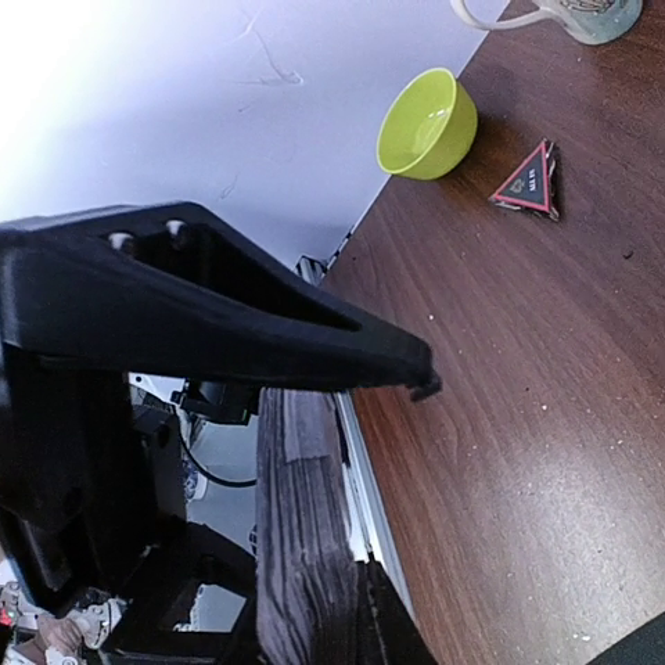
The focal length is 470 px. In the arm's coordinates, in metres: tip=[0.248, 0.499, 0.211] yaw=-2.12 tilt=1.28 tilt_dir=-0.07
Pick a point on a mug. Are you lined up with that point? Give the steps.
Mug: pixel (595, 21)
Spot straight below the gripper: (652, 551)
Gap right in the picture: about 0.135 m, ignoring height (the point only appears left of the landing spot because of the viewpoint)
Gap up in the picture: about 0.320 m
Picture right, in the arm's axes = (cos(yaw), sin(yaw)) = (cos(-2.12), sin(-2.12)) = (-0.522, -0.853)
Picture up, in the arm's axes = (-sin(yaw), cos(yaw)) = (0.853, -0.522)
Move = gap right * picture right + gap up * picture up = 0.135 * (-0.522, -0.853) + 0.320 * (0.853, -0.522) = (0.202, -0.282) m
Goal = tip + move = (0.248, 0.499) + (0.202, -0.282) = (0.450, 0.217) m
Length of the move = sqrt(0.202^2 + (-0.282)^2) = 0.347 m
Lined up (within 0.02 m)? 0.347 >= 0.02, so no
